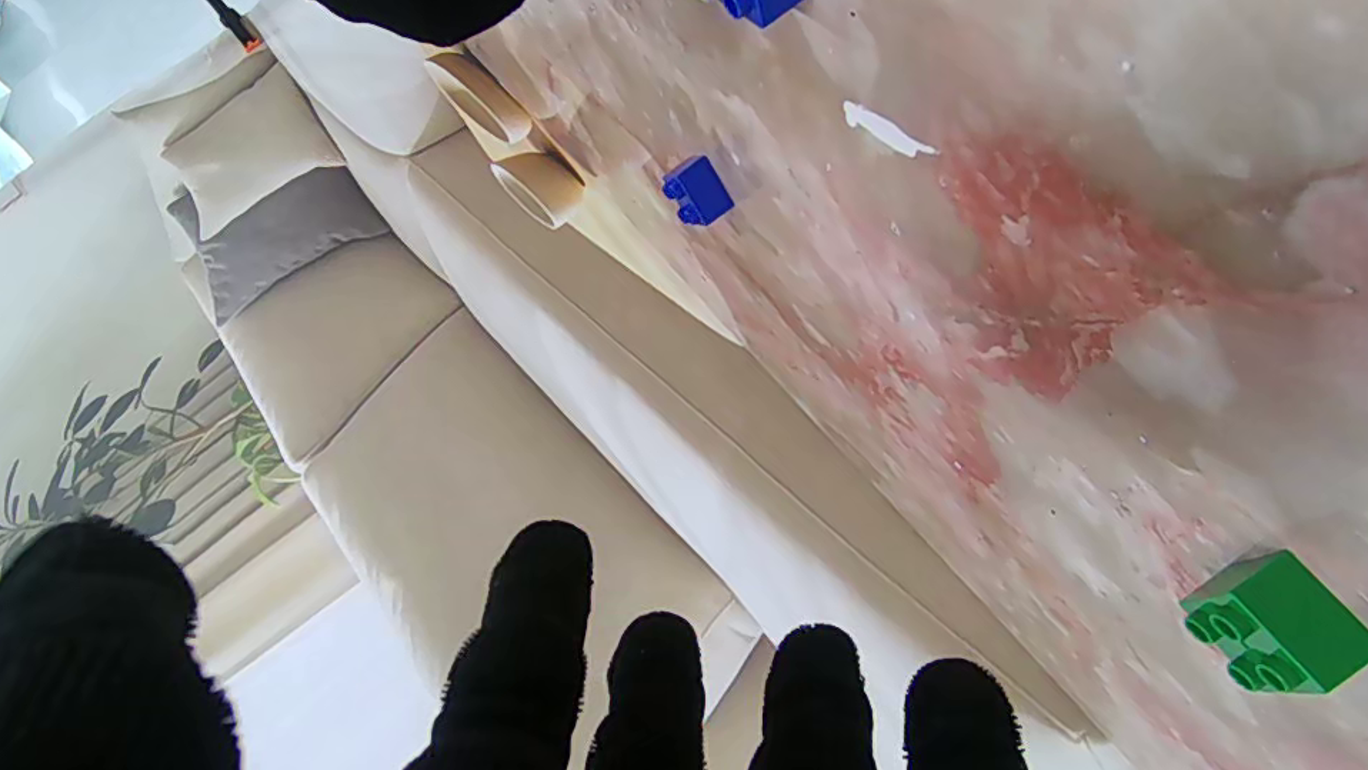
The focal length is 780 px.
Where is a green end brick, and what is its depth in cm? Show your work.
Pixel: (1265, 613)
Edges: (1230, 673), (1325, 587)
Span in the image = sqrt((1325 - 1230)**2 + (673 - 587)**2) = 128 px
Actual span ~ 3.4 cm
Distance = focal length * actual span / span in the image = 780 * 3.4 / 128 = 20.7 cm
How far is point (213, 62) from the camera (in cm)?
94.3
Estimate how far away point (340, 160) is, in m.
0.81
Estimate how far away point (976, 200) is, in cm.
22.3
